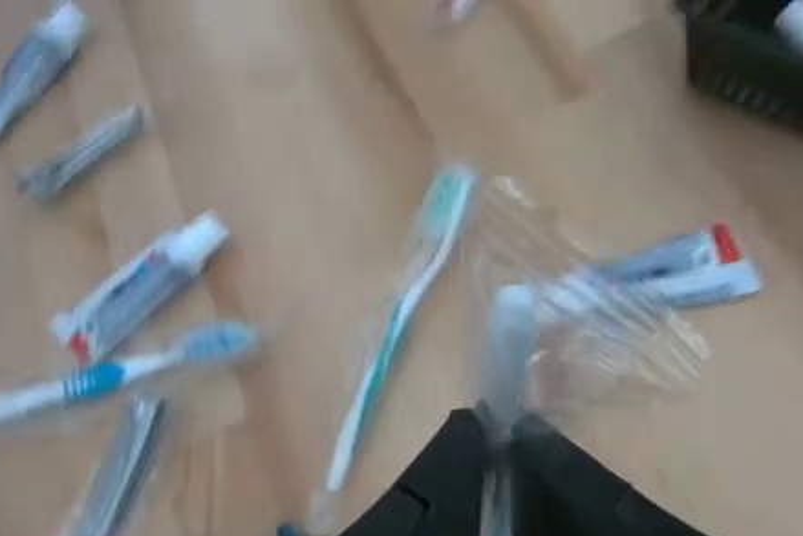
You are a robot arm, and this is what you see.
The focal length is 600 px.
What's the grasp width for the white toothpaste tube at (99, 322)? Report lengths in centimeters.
roughly 2.7 centimeters
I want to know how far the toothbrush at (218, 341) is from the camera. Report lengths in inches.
roughly 10.9 inches
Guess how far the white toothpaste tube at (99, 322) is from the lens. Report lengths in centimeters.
roughly 29.9 centimeters
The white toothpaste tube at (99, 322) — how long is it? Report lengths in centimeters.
roughly 10.2 centimeters
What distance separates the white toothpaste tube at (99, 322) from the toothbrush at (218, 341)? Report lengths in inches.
roughly 2.9 inches
